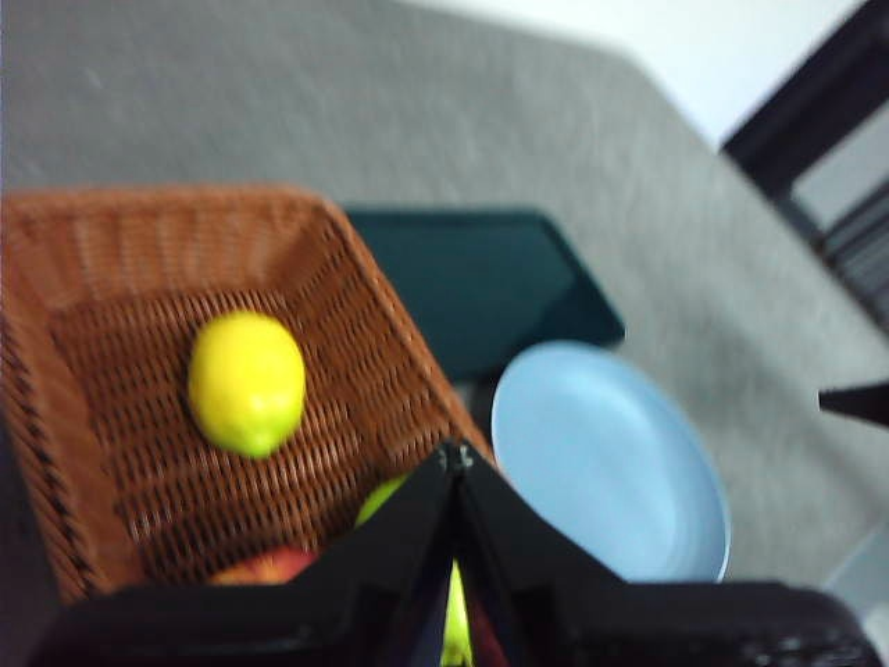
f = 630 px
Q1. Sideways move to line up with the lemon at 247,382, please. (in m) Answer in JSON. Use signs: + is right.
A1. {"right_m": -0.098}

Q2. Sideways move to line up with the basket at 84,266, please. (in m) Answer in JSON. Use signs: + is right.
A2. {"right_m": -0.193}

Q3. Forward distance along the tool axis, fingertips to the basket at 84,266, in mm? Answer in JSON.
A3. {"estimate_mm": 206}

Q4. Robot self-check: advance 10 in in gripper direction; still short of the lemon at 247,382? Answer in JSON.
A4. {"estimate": false}

